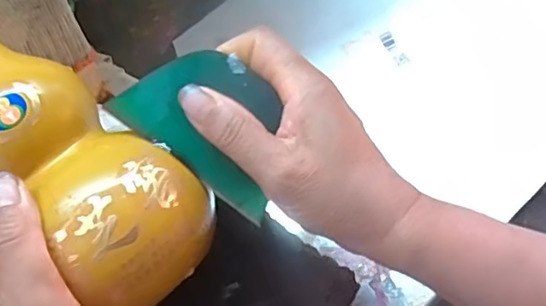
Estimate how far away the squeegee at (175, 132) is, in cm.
26.7
